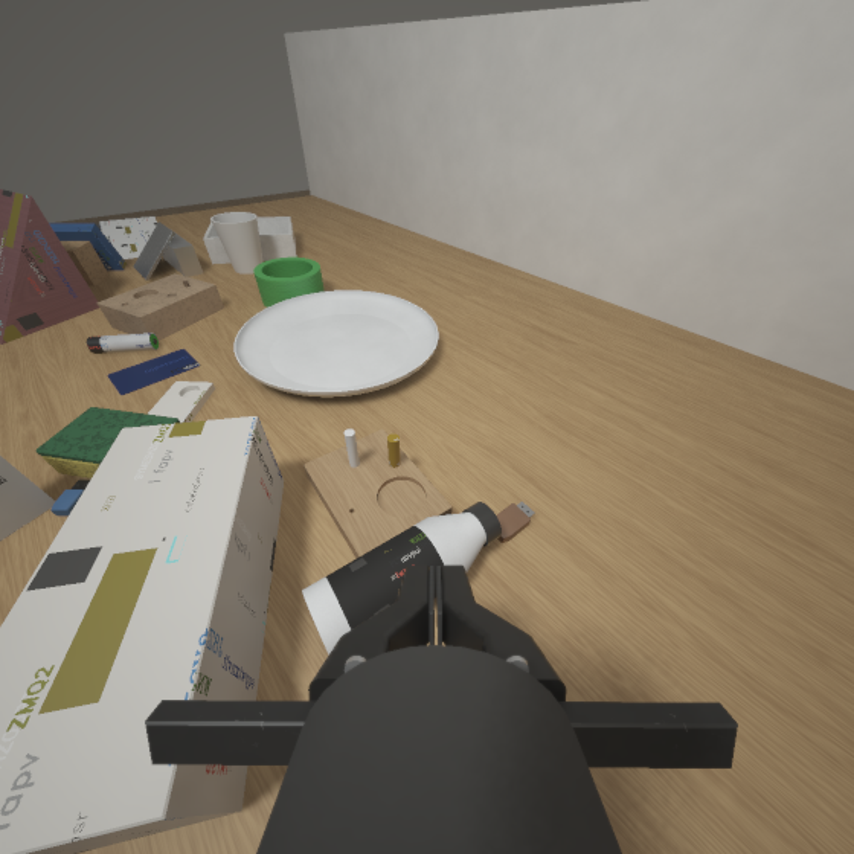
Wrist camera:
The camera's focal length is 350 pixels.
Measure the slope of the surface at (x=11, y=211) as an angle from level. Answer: Roughly 49 deg.
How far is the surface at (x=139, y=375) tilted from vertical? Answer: Roughly 90 deg.
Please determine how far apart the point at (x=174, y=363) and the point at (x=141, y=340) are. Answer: Roughly 5 centimetres.
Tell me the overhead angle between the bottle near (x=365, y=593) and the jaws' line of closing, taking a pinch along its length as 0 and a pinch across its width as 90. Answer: Roughly 35 deg.
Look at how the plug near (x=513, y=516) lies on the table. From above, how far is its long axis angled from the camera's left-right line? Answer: Roughly 38 deg.
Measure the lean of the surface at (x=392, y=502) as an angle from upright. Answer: Roughly 89 deg.
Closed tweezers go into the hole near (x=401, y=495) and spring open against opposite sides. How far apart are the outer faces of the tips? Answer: Roughly 4 centimetres.
